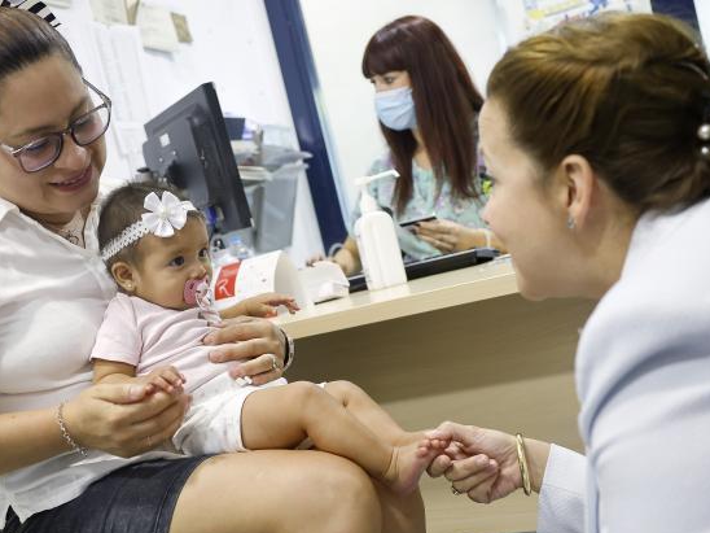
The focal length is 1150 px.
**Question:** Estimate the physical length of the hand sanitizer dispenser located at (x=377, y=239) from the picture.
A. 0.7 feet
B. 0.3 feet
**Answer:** A

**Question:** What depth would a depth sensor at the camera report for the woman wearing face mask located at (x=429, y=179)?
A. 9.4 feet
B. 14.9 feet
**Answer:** A

